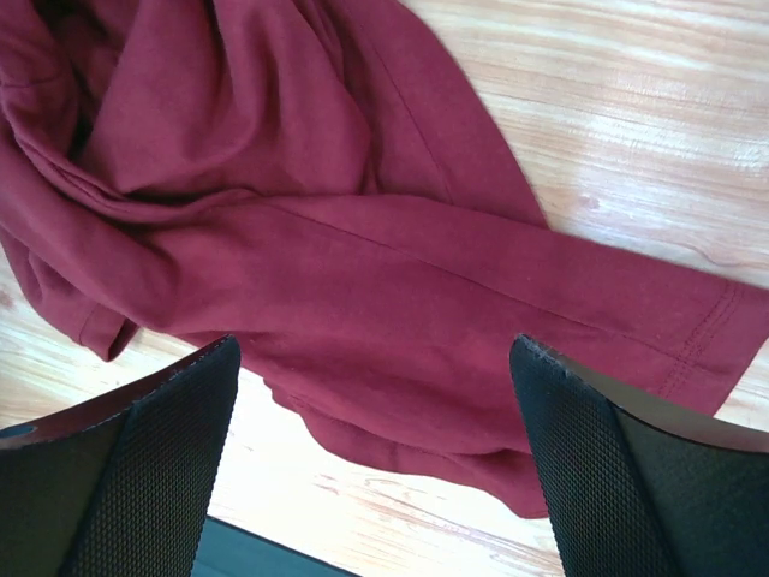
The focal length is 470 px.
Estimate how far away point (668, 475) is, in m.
0.070
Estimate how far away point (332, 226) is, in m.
0.213
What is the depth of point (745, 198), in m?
0.189
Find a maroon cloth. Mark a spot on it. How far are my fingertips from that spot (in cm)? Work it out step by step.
Where the fingertips would meet: at (375, 350), depth ~ 14.9 cm
Maroon cloth: at (284, 174), depth ~ 21.6 cm
Forward = object depth - fingertip depth = 21.6 - 14.9 = 6.7 cm
Right of the fingertips ~ -4.3 cm
Down from the fingertips ~ -7.2 cm
Straight-line distance = sqrt(forward**2 + right**2 + down**2) = sqrt(6.7**2 + (-4.3)**2 + (-7.2)**2) = 10.7 cm
